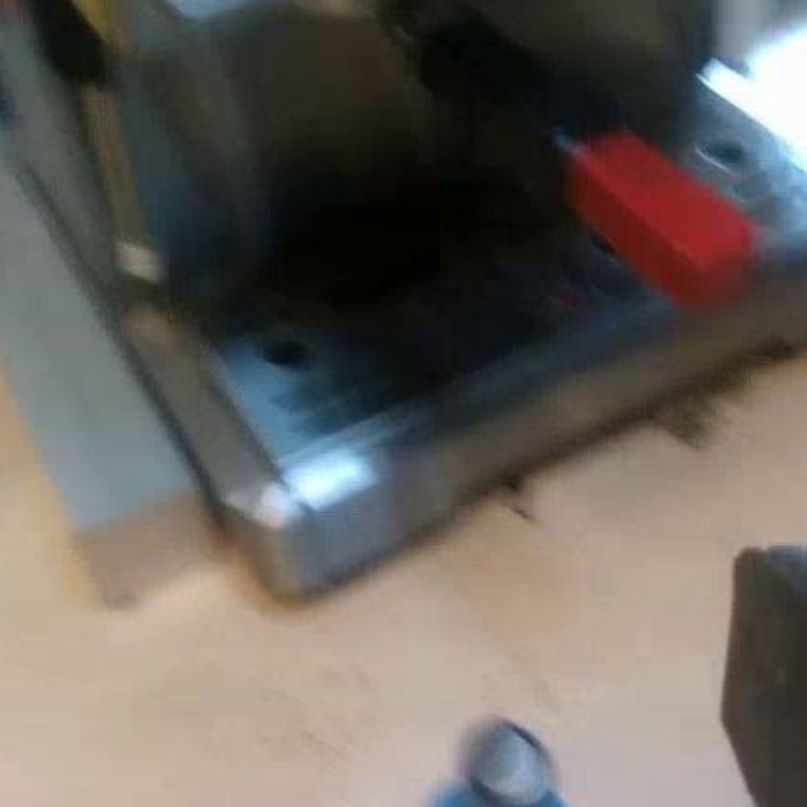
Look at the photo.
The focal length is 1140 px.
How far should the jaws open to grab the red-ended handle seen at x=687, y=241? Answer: 26 mm.
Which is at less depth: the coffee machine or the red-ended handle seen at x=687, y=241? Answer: The red-ended handle.
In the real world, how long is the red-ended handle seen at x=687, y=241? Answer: 55 mm.
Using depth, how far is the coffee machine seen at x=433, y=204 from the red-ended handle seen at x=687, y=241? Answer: 241 mm.
